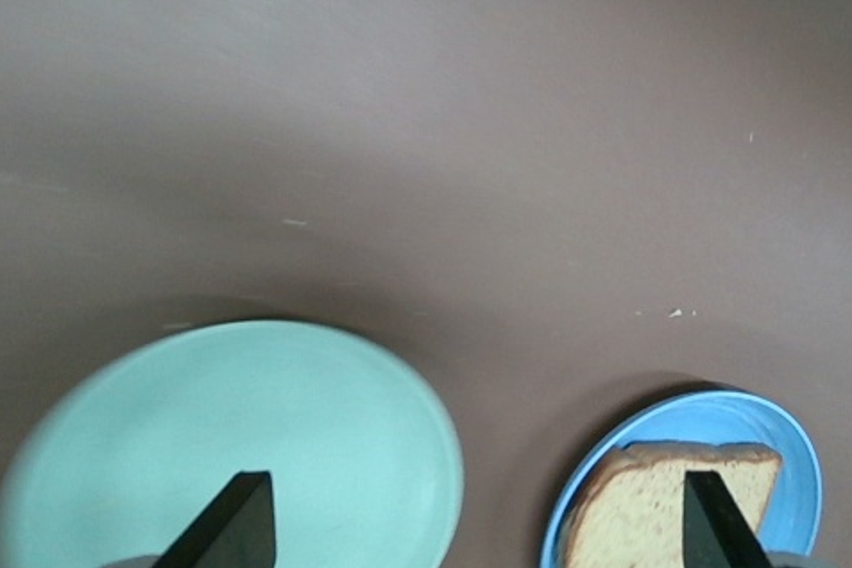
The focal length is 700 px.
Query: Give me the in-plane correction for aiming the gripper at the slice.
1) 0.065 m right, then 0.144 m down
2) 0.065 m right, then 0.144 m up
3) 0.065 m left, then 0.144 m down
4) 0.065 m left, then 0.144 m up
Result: 1
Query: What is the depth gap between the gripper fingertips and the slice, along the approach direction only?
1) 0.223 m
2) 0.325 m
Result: 1
